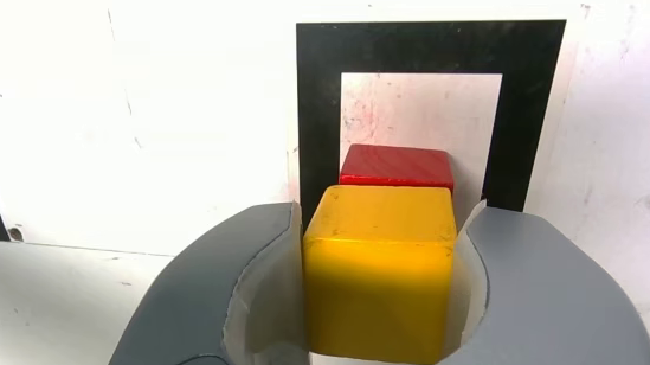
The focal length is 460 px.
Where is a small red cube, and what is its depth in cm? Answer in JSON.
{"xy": [368, 164], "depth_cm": 17.5}
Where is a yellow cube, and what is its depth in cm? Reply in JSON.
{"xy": [379, 243], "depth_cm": 11.5}
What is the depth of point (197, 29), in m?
0.187
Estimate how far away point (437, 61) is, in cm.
17.6
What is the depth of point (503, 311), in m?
0.074
